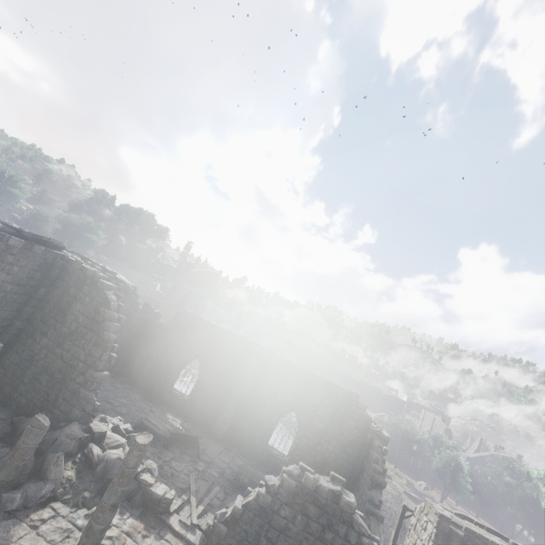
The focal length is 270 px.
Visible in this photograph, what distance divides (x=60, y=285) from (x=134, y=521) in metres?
10.8

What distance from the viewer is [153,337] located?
22250 millimetres

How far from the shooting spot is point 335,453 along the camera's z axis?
18.2 metres

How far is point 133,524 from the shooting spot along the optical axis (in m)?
9.44

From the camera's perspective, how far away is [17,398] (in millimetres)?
12164

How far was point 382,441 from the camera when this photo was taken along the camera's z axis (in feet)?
58.6

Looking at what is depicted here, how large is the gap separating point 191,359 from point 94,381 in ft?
32.3

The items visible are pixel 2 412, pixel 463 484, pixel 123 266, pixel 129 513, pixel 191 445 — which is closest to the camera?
pixel 129 513

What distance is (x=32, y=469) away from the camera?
942 cm

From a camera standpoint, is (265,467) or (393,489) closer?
(265,467)

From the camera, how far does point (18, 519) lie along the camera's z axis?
7.92 m

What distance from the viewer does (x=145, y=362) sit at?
71.1ft

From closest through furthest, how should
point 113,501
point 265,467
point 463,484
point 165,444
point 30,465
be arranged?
point 113,501 < point 30,465 < point 165,444 < point 265,467 < point 463,484

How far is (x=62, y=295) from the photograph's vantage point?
1352 centimetres

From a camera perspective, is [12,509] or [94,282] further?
[94,282]

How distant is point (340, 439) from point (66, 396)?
16.2m

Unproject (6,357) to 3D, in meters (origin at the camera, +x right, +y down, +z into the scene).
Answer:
(-12.52, 3.99, 12.82)

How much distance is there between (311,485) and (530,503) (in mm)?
58223

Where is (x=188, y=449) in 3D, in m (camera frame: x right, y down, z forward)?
(-4.89, 10.30, 15.88)

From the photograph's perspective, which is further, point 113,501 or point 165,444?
point 165,444

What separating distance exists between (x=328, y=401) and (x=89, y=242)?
6915cm

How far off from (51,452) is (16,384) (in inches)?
173

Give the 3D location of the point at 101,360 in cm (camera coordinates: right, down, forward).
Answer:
(-768, 396, 1225)
